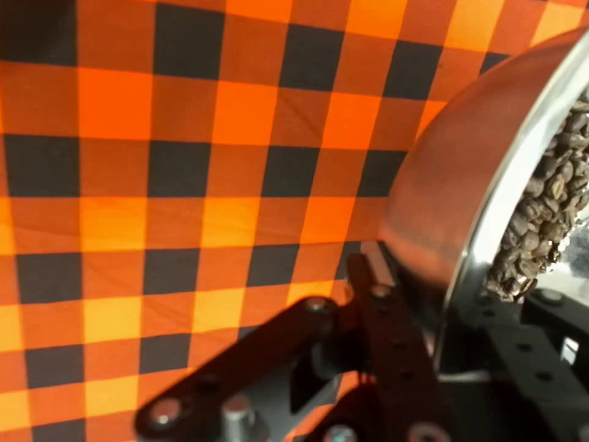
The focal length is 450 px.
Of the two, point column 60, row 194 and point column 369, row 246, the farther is point column 60, row 194.
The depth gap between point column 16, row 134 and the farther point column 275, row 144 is 54 mm.
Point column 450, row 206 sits 123 mm from the camera.
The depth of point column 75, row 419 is 373 mm.
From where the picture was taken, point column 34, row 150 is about 270 mm away.
